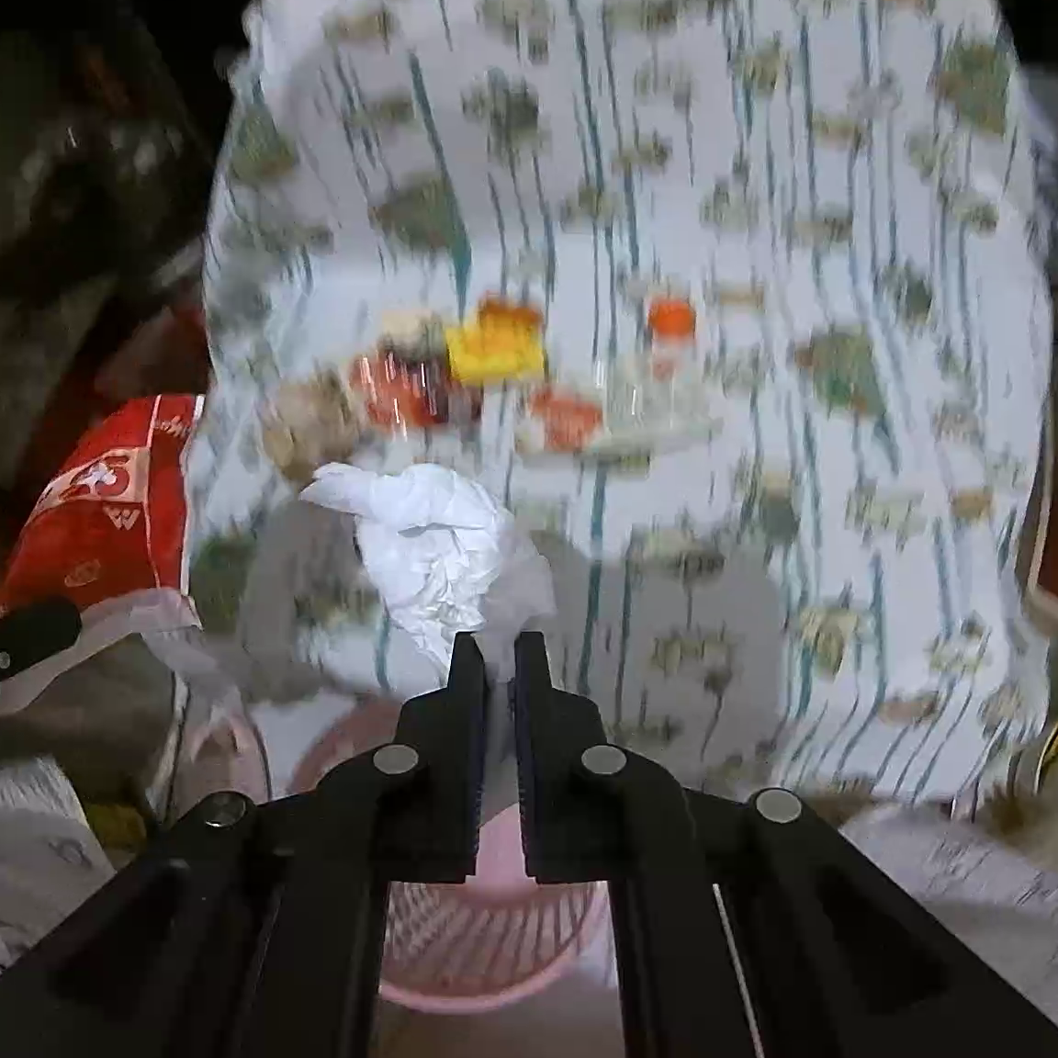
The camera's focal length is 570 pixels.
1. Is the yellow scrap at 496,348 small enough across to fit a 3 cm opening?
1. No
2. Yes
1. No
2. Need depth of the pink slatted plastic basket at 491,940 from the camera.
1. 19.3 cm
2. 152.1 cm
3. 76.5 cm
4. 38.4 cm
4. 38.4 cm
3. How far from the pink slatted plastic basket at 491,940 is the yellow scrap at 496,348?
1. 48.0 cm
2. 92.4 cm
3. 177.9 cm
1. 48.0 cm
